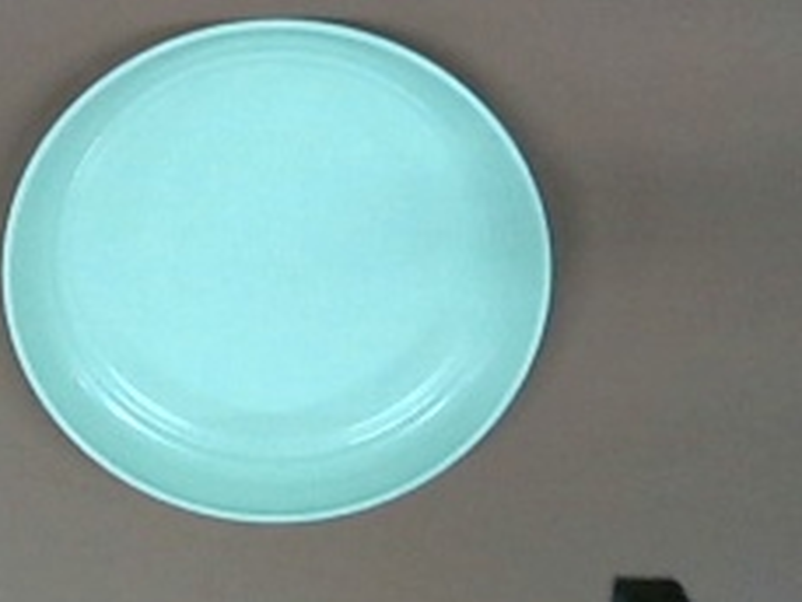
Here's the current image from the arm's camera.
To fit around the blue plate, the fingers should spread twenty centimetres.
